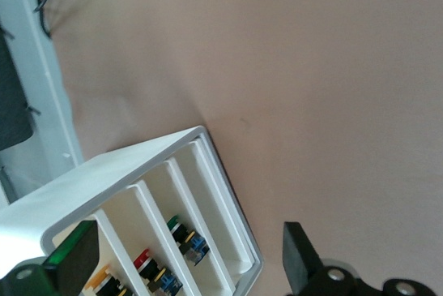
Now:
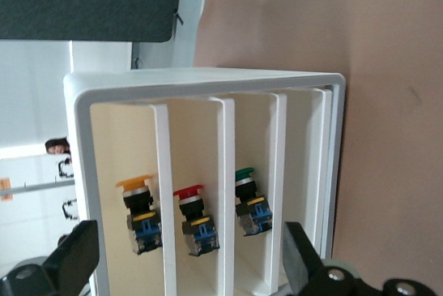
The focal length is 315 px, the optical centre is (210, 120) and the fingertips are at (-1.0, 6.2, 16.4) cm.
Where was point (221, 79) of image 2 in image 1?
[129, 171]
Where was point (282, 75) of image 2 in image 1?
[165, 146]
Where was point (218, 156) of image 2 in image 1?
[150, 222]
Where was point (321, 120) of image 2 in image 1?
[203, 159]
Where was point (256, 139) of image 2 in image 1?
[169, 195]
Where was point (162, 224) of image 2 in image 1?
[138, 292]
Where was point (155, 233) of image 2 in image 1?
out of view
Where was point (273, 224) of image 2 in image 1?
[209, 245]
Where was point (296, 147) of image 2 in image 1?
[196, 184]
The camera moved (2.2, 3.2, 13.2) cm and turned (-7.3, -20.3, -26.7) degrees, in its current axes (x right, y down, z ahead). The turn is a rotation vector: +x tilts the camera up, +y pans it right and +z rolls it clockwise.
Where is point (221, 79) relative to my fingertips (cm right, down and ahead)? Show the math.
Same point in image 1: (129, 171)
Lens distortion: small
With the camera's turn undone = (129, 171) rotated by (7.3, 20.3, 26.7) degrees = (234, 116)
Disparity in y = 116 - 79 = 37 px
Pixels from centre = 116 - 120 = -4 px
Depth = (focal length · move down - pixels from centre · move ahead) / disparity = (315 · 3.2 - (-4) · 13.2) / 37 = (1008 - (-52.8)) / 37 = 1060.8 / 37 = 28.7 cm
Right of the camera = (x - centre x) · depth / focal length = (221 - 210) · 28.7 / 315 = 1.0 cm
Down from the camera = (y - centre y) · depth / focal length = (79 - 120) · 28.7 / 315 = -3.7 cm
Offset = (right, down, depth) - fingertips = (1.0, -3.7, 28.7) - (-1.0, 6.2, 16.4) = (2.0, -9.9, 12.3) cm
Is that point where the fingertips would close? no
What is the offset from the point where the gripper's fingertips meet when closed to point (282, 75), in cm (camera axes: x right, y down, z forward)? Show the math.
Same point in image 1: (165, 146)
Lens distortion: small
With the camera's turn undone = (165, 146) rotated by (7.3, 20.3, 26.7) degrees = (276, 110)
Disparity in y = 110 - 75 = 35 px
Pixels from centre = 110 - 120 = -10 px
Depth = (focal length · move down - pixels from centre · move ahead) / disparity = (315 · 3.2 - (-10) · 13.2) / 35 = (1008 - (-132)) / 35 = 1140 / 35 = 32.6 cm
Right of the camera = (x - centre x) · depth / focal length = (282 - 210) · 32.6 / 315 = 7.5 cm
Down from the camera = (y - centre y) · depth / focal length = (75 - 120) · 32.6 / 315 = -4.7 cm
Offset = (right, down, depth) - fingertips = (7.5, -4.7, 32.6) - (-1.0, 6.2, 16.4) = (8.5, -10.9, 16.2) cm
Is that point where the fingertips would close? no
